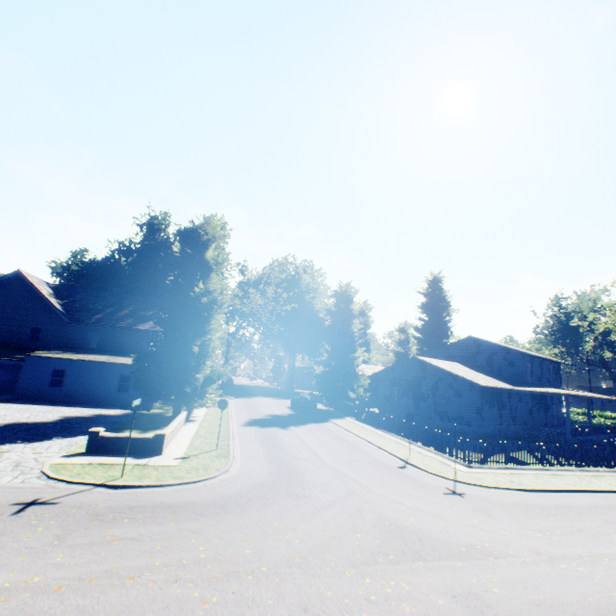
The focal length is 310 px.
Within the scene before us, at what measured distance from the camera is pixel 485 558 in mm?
7484

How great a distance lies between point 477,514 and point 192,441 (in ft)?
41.9

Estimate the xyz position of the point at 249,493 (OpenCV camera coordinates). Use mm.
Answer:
(-1899, 6044, 10047)

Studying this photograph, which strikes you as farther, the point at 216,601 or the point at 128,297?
the point at 128,297

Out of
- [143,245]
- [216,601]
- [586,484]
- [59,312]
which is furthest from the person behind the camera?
[143,245]

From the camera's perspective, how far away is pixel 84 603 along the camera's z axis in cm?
503

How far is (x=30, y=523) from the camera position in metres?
7.17

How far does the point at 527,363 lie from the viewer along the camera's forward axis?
3253 centimetres

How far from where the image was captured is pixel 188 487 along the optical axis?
10047mm

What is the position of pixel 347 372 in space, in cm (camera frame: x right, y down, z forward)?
(464, 744, 3581)

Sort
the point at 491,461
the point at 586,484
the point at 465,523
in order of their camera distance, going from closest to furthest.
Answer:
the point at 465,523
the point at 586,484
the point at 491,461

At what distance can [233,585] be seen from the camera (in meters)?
5.75

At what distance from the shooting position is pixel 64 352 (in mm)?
27141

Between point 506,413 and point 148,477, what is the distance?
30.5 m

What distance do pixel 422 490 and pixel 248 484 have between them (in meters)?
6.61

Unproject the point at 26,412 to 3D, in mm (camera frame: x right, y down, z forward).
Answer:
(-17796, 6601, 19469)

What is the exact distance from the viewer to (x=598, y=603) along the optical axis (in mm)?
6238

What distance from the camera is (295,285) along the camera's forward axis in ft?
221

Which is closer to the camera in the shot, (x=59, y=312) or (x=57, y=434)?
(x=57, y=434)

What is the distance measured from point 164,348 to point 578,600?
22086mm

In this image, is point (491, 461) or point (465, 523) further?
point (491, 461)

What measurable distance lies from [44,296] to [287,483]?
32.1 metres

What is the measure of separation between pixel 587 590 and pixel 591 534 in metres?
3.90
